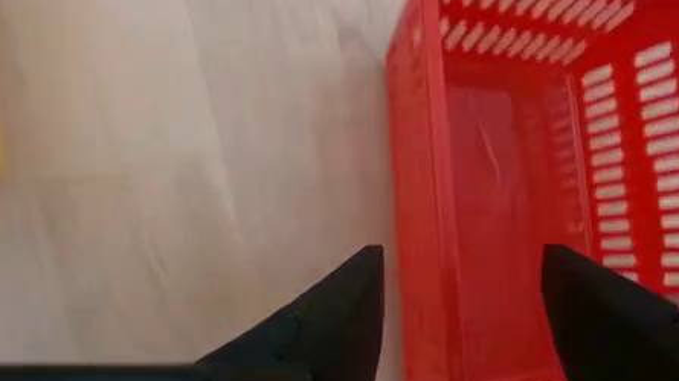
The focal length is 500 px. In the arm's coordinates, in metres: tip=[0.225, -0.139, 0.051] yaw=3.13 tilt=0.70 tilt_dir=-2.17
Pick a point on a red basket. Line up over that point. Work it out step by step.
Red basket: pixel (557, 136)
Going straight down, the gripper lands at: (462, 265)
Gap right in the image ≈ 0.078 m
Gap up in the image ≈ 0.055 m
Image right, in the arm's axes = (cos(yaw), sin(yaw)) = (cos(3.13), sin(3.13)) = (-1.000, 0.012)
Image up, in the arm's axes = (-sin(yaw), cos(yaw)) = (-0.012, -1.000)
Move = gap right · image right + gap up · image up = 0.078 · (-1.000, 0.012) + 0.055 · (-0.012, -1.000) = (-0.079, -0.054) m
Target = tip + move = (0.225, -0.139) + (-0.079, -0.054) = (0.146, -0.193) m
Length of the move = √((-0.079)² + (-0.054)²) = 0.096 m
Already lined up (within 0.02 m)? 0.096 ≥ 0.02, so no
